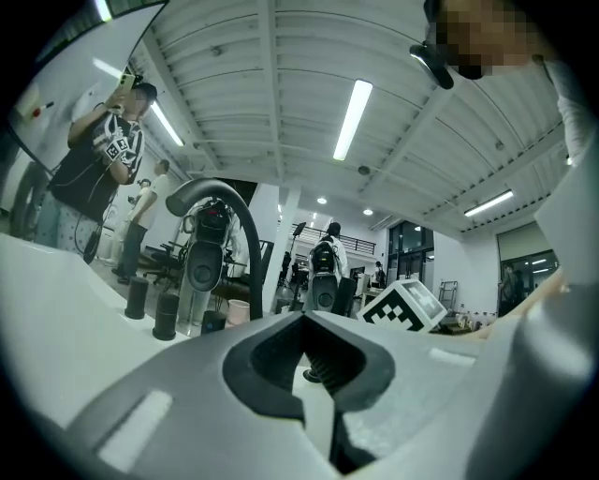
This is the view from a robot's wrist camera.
pixel (385,232) range from camera = 6.0 meters
pixel (384,188)-to-pixel (299,227) depth gap = 0.7 meters
depth of pixel (398,213) = 2.9 meters
pixel (336,154) to pixel (299,227) dist = 1.9 meters
pixel (385,232) to pixel (221,294) dist = 6.7 meters
Euclidean pixel (225,151)–pixel (384,188) = 3.5 meters
